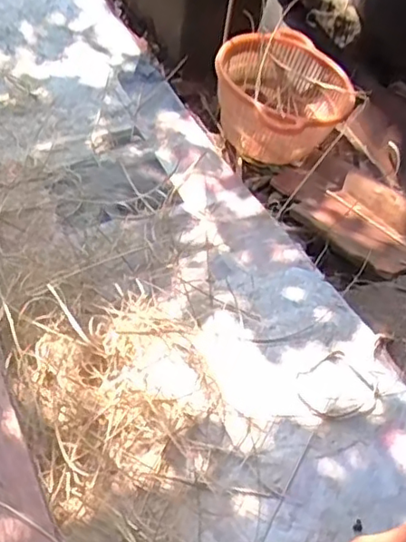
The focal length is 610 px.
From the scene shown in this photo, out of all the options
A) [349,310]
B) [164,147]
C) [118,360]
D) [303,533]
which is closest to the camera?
[303,533]

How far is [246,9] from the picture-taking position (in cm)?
109.7

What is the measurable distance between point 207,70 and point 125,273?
0.498 metres

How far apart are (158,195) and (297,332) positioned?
340 mm

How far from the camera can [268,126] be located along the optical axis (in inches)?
39.44

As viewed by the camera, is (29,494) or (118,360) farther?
(118,360)

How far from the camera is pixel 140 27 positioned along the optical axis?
1.364 m

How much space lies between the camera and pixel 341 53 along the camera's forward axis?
1232mm

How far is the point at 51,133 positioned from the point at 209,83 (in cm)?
32.3

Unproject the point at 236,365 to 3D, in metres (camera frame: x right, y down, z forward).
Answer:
(0.044, 0.122, 0.791)

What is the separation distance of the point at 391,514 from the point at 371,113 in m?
0.708

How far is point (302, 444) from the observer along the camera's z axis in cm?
71.0

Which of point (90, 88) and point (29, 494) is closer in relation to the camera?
point (29, 494)

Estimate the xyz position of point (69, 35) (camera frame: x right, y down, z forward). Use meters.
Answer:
(-0.285, -0.501, 1.337)

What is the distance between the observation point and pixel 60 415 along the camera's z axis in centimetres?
72.0

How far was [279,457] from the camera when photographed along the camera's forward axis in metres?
0.700

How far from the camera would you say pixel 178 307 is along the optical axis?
87.0cm

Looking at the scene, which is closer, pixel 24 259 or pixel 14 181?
pixel 24 259

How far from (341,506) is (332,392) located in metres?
0.143

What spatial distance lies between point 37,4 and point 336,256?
3.004ft

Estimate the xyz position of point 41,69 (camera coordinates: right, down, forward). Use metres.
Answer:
(-0.319, -0.397, 1.236)

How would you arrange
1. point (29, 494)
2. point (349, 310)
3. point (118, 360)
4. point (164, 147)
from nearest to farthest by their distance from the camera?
point (29, 494) → point (118, 360) → point (349, 310) → point (164, 147)

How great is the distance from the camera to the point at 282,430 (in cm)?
72.6
